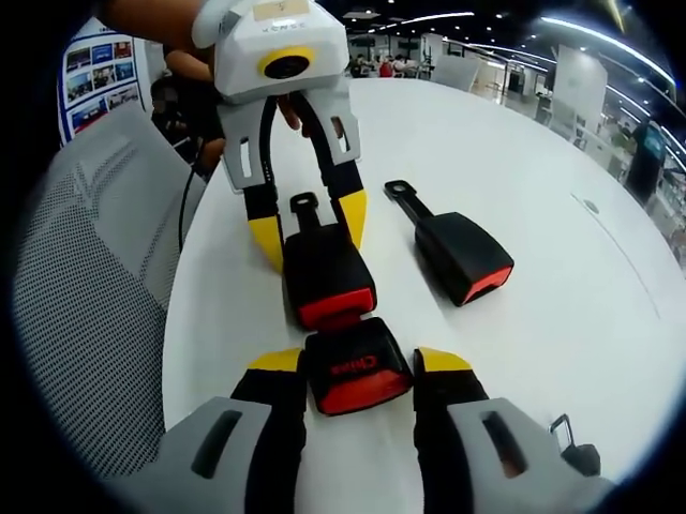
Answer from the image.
Tell me: the spot at column 287, row 306 or the spot at column 480, row 159, which is nearer the camera?
=> The spot at column 287, row 306
Tell me: the spot at column 227, row 222 or the spot at column 374, row 160, which is nearer the camera?
=> The spot at column 227, row 222
Tell me: the spot at column 342, row 383 or the spot at column 332, row 136, which is nearer the camera?
=> The spot at column 342, row 383
So how far away from us is the spot at column 366, row 351 in this picture? Roughly is fine.
=> 105 millimeters
What distance separates the spot at column 287, row 306 from the spot at column 374, row 160? Roughly is fine.
=> 236 millimeters
